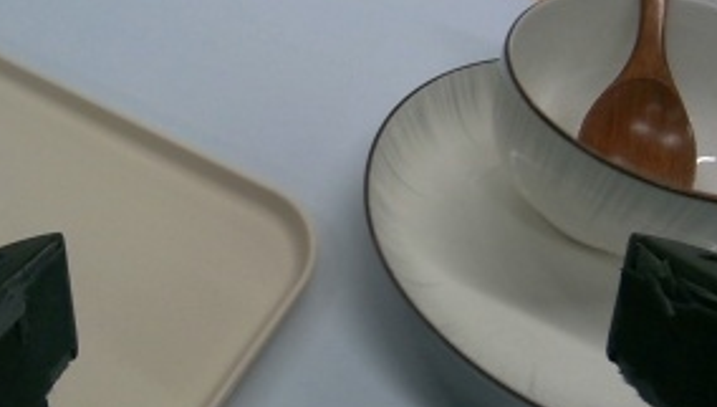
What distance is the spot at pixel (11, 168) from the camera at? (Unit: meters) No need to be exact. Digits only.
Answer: 0.24
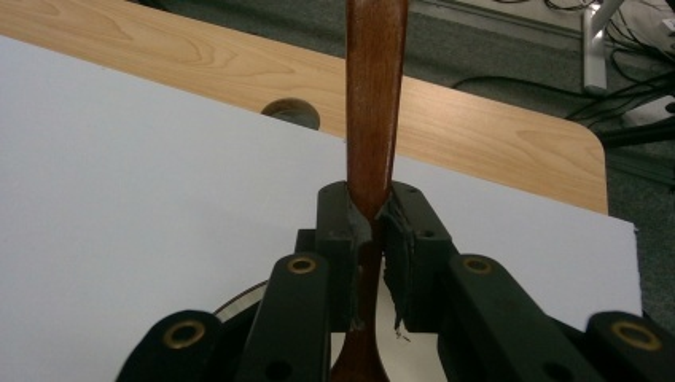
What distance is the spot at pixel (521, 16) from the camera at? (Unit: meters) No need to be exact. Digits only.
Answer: 1.39
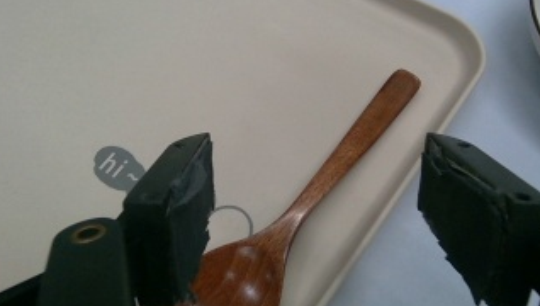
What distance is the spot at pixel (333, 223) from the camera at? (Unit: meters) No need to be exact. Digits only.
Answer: 0.16
